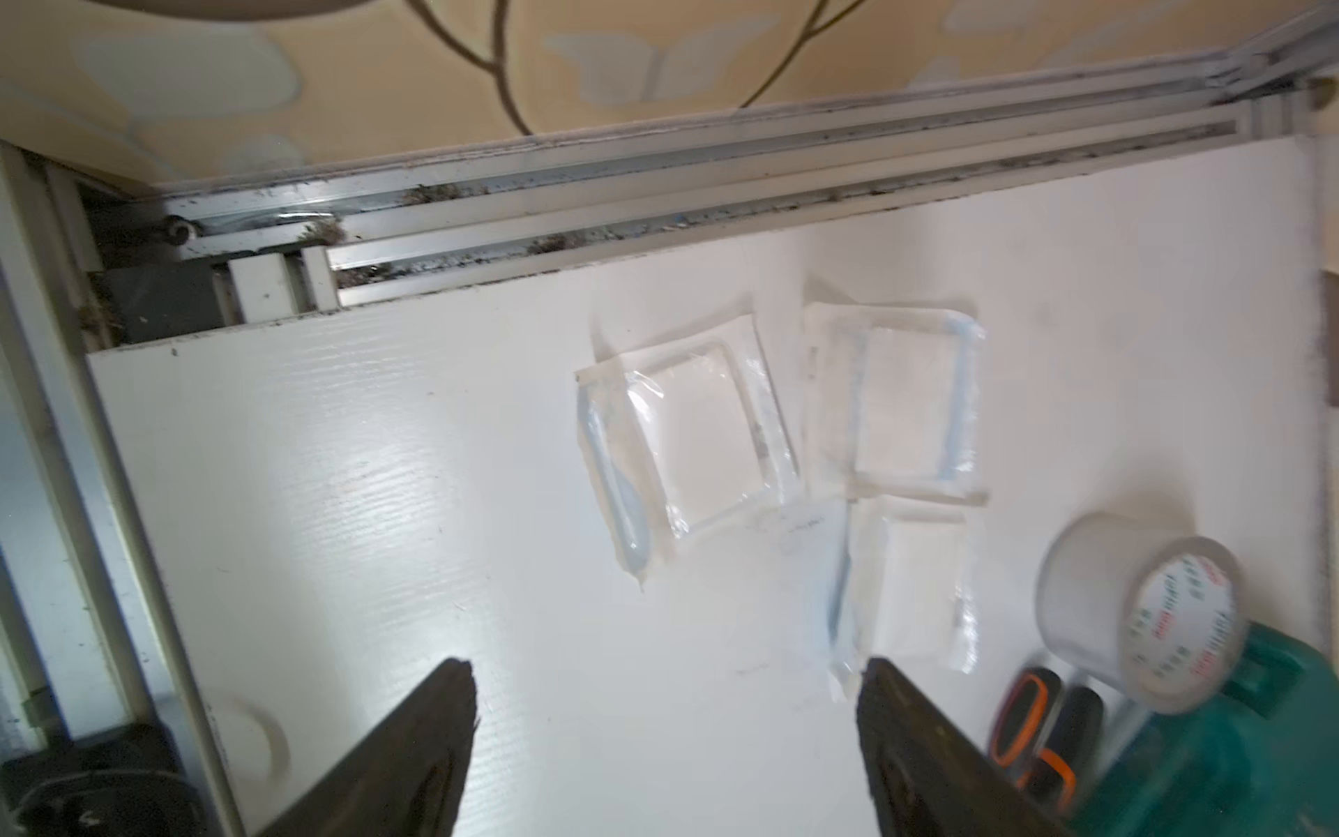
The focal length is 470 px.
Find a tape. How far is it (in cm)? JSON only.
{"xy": [1178, 635], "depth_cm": 28.2}
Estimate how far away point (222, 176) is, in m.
0.215
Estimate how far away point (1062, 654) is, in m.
0.290
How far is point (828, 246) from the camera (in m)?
0.247
